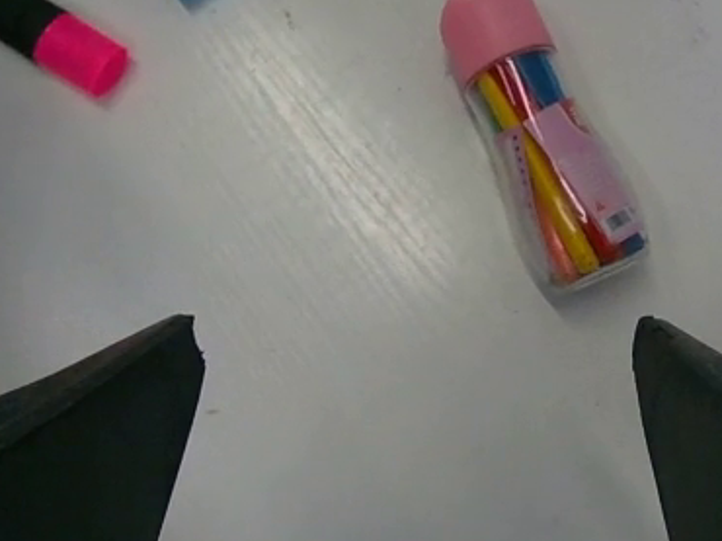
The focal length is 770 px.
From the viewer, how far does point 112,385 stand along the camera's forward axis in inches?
4.53

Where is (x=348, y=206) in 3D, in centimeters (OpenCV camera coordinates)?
(-0.5, -2.8, 33.5)

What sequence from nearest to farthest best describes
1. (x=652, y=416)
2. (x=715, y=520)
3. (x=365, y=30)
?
(x=715, y=520) → (x=652, y=416) → (x=365, y=30)

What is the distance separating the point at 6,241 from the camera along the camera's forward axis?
13.81 inches

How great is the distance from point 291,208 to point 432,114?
2.92 inches

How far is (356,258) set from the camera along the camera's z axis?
13.09 inches

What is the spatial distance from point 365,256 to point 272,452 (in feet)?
0.30

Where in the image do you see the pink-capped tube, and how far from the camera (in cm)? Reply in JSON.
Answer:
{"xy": [545, 147], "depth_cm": 28.7}

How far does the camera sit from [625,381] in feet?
1.03

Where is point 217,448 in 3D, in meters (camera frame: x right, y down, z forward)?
(-0.059, 0.074, 0.331)

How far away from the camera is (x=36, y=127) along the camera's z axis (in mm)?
355

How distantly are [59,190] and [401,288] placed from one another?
0.16 m

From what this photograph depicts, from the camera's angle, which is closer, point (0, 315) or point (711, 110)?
point (711, 110)

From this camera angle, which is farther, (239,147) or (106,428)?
(239,147)

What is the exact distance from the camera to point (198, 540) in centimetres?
32.8

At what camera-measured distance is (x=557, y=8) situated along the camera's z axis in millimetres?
334

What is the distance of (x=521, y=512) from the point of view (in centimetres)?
31.4

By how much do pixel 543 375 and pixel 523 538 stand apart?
0.07m
